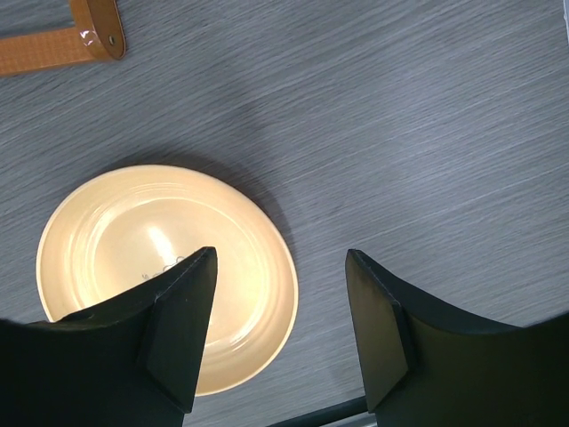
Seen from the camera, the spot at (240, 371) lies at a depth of 11.4 inches.
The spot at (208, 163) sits 10.2 inches from the camera.
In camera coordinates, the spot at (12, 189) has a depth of 10.4 inches.
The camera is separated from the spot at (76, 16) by 7.6 inches.
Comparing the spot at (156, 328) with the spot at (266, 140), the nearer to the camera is the spot at (156, 328).
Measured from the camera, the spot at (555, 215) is 10.7 inches away.
